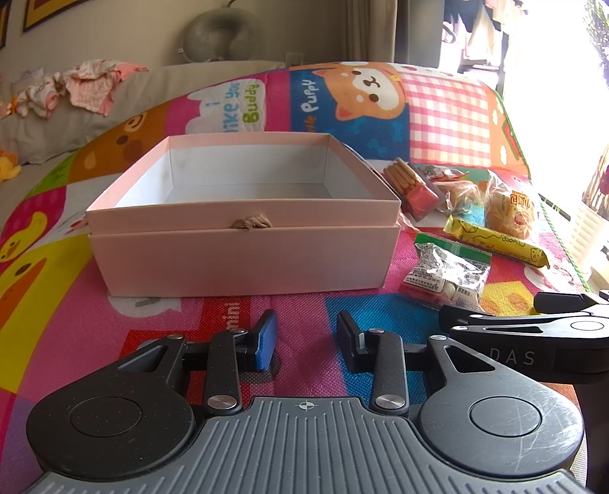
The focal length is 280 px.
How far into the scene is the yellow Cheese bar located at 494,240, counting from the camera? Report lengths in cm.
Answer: about 25 cm
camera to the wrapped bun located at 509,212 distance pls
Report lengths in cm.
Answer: about 26 cm
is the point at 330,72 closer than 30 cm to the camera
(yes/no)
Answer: no
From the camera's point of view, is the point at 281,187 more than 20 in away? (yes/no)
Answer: no
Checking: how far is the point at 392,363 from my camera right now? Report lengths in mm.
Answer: about 78 mm
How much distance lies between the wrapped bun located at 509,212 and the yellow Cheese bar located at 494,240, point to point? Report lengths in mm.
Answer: about 54 mm
